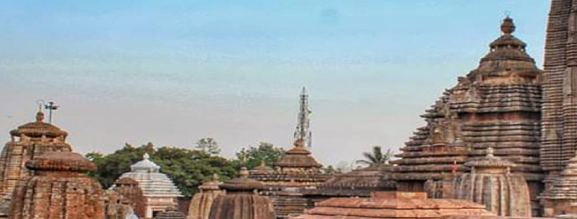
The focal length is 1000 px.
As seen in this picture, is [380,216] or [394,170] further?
[394,170]

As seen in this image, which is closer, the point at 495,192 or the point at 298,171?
the point at 495,192

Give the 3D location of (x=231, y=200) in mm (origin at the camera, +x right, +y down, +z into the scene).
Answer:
(-2053, 3329, 36746)

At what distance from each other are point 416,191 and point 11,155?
67.0 feet

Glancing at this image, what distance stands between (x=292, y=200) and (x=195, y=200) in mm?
11062

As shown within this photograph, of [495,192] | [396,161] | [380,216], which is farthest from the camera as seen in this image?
[396,161]

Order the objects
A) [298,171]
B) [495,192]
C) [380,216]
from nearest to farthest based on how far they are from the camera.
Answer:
[380,216] < [495,192] < [298,171]

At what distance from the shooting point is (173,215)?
54923 mm

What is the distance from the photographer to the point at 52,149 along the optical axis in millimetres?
46147

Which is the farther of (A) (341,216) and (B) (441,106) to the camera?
(B) (441,106)

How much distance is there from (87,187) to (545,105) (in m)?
17.5

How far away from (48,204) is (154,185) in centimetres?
4212

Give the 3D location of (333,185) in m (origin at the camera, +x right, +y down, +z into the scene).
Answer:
(2.08, 3.52, 46.41)

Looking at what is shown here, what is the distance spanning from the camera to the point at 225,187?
37242 mm

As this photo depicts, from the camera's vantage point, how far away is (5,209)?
129ft

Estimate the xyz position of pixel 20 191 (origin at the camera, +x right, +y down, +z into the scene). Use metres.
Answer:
(-9.00, 2.77, 34.84)

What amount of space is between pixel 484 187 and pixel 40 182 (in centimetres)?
1537

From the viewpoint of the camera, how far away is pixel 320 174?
6271cm

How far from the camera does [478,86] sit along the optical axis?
41.5 m

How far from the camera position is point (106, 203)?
39.8 m

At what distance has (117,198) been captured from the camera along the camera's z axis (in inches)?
1650

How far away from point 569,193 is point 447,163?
6.01 metres

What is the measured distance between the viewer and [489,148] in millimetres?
36925
